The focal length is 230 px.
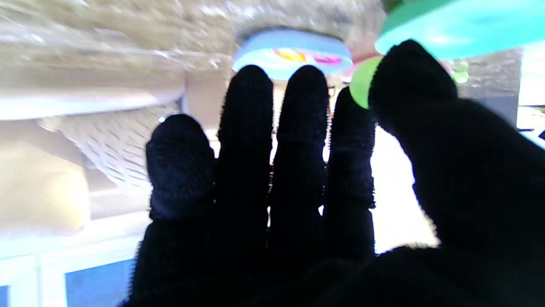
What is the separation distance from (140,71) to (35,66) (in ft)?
0.505

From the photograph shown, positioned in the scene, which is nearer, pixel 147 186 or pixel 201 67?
pixel 201 67

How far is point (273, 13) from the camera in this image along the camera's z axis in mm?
188

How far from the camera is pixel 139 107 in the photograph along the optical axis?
45.1cm

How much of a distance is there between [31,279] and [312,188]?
1.675ft

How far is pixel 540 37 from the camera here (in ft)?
0.587

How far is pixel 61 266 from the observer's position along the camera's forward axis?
373mm

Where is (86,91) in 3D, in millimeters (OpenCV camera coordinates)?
(-329, -104, 405)

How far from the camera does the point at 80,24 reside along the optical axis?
8.30 inches

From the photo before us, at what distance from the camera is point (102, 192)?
412 mm

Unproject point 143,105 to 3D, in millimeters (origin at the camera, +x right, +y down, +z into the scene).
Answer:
(-255, -88, 453)

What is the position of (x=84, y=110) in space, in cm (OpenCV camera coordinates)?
(-34.3, -7.3, 41.9)

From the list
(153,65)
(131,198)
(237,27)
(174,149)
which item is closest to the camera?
(174,149)

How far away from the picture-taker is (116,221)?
1.358ft

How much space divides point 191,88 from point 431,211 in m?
0.512

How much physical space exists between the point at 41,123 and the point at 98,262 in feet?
0.855

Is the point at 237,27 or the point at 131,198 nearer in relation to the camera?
the point at 237,27

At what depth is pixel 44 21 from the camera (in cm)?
20.4

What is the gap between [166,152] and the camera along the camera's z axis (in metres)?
0.071

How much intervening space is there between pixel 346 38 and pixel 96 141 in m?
0.450

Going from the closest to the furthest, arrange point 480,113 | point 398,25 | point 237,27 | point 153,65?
point 480,113, point 398,25, point 237,27, point 153,65

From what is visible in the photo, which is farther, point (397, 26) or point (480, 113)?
point (397, 26)

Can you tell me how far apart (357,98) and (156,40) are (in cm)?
23.7
